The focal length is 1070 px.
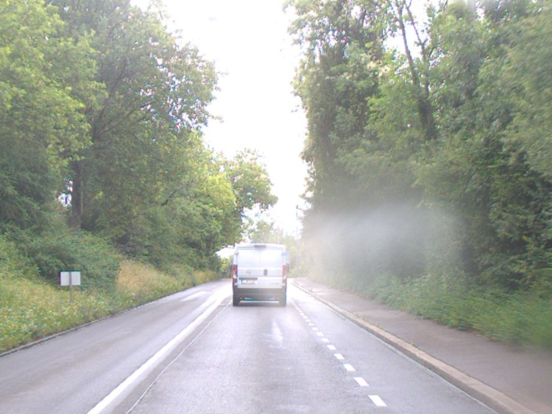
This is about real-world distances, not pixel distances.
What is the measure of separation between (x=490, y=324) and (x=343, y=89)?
2682 cm

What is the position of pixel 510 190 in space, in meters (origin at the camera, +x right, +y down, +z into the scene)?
(4.36, -0.30, 19.94)

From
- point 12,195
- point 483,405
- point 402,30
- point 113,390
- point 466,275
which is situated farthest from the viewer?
point 12,195

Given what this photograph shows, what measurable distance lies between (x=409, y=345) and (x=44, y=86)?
23.0 metres

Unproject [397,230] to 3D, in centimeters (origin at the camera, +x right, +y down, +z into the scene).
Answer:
(452, 84, 3991)

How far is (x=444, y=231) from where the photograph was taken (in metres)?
29.4

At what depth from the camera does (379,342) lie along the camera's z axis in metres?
21.2

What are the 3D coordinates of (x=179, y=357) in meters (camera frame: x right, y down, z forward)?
(-1.62, 2.40, 17.86)

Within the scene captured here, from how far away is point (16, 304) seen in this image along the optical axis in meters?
25.5

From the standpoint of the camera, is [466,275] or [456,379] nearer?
[456,379]

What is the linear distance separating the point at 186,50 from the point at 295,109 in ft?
28.1

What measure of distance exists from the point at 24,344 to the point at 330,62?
2793 centimetres

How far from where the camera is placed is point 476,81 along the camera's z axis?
802 inches

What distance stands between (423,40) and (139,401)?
69.5ft

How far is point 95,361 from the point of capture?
17937mm

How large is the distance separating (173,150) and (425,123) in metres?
27.7

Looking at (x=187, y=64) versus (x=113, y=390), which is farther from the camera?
(x=187, y=64)

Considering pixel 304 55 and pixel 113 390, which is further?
pixel 304 55

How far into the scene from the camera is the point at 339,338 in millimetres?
22574

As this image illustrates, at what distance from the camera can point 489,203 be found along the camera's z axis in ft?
75.5

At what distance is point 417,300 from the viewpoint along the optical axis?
29273 mm

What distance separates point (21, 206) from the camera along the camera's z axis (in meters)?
37.9

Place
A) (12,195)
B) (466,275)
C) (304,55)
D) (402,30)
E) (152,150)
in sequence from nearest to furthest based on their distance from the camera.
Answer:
(466,275) < (402,30) < (12,195) < (304,55) < (152,150)
